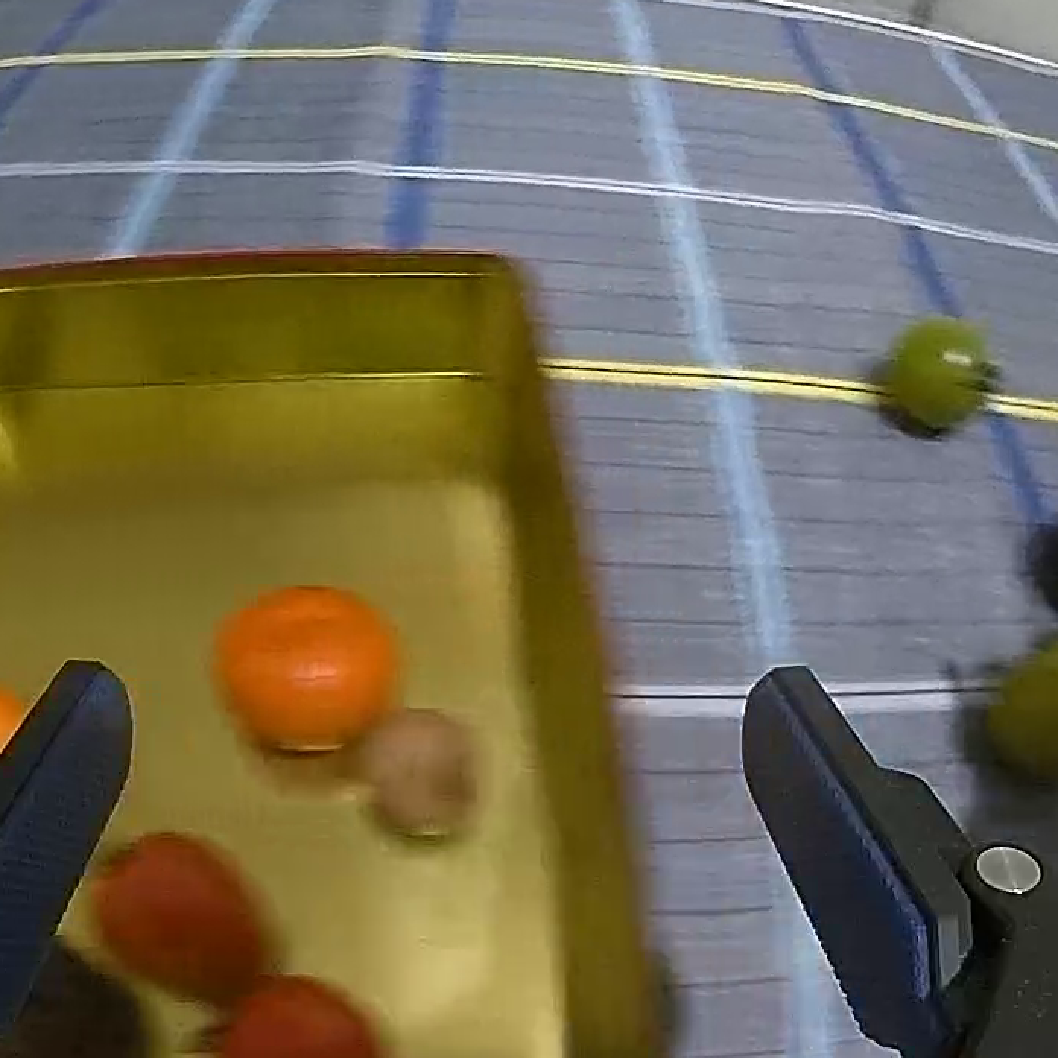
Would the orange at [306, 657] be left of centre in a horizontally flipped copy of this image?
no
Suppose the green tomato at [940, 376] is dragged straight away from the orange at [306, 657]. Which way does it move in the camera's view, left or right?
right
